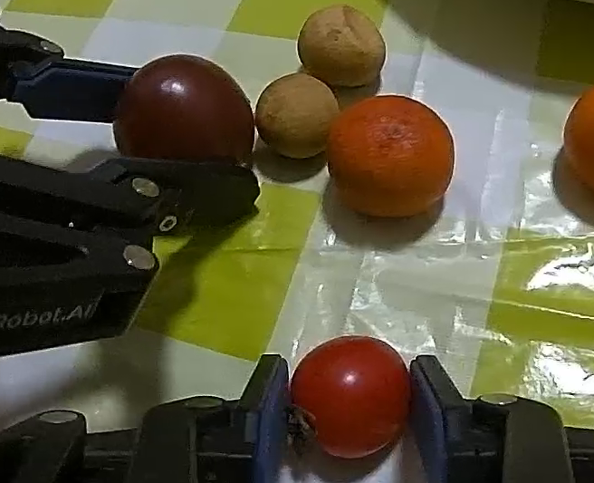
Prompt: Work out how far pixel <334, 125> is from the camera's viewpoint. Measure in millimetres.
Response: 186 mm

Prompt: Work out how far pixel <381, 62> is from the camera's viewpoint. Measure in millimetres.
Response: 204 mm

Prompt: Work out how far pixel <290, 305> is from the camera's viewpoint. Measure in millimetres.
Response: 187 mm

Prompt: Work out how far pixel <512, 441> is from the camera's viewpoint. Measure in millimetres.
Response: 87 mm

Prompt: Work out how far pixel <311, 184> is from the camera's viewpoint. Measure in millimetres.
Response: 202 mm

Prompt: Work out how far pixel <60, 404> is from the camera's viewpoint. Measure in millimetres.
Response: 186 mm

